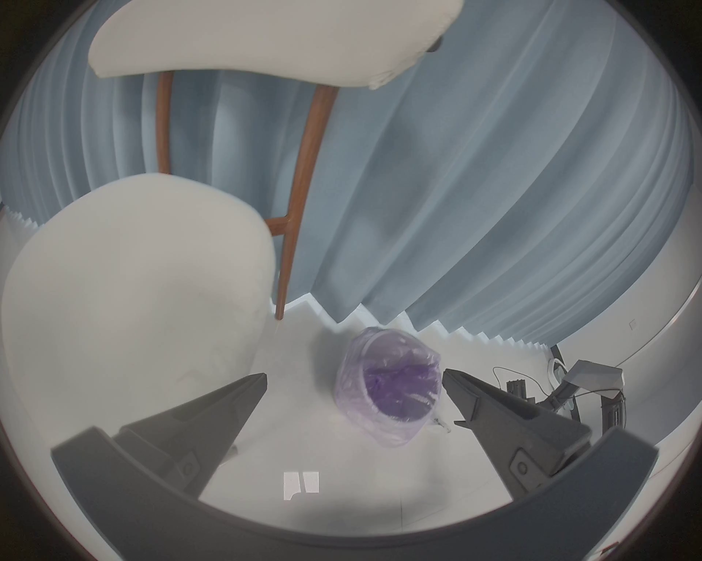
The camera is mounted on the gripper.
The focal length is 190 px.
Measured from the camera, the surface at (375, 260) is 44.3 cm away.
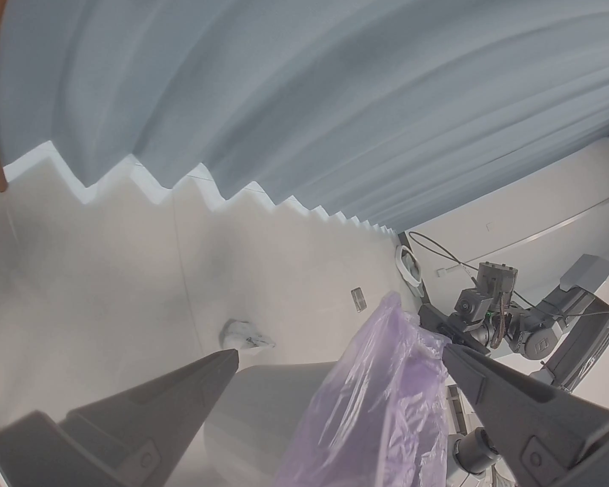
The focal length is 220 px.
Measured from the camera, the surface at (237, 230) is 66.2 cm away.
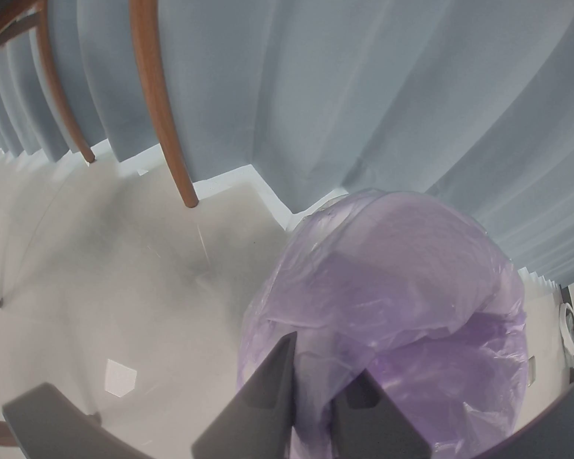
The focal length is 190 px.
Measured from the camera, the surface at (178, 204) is 34.9 cm away.
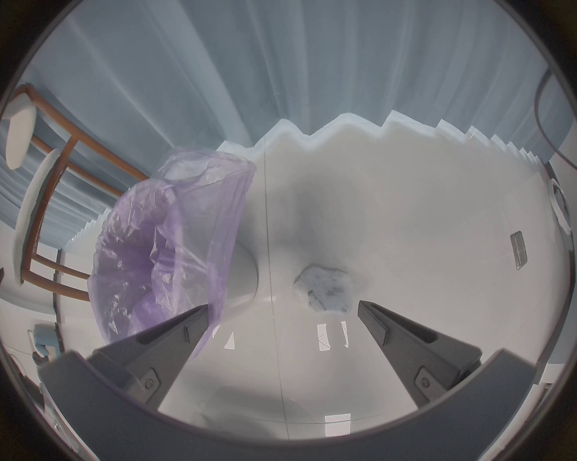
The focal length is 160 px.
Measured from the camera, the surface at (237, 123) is 34.1 cm away.
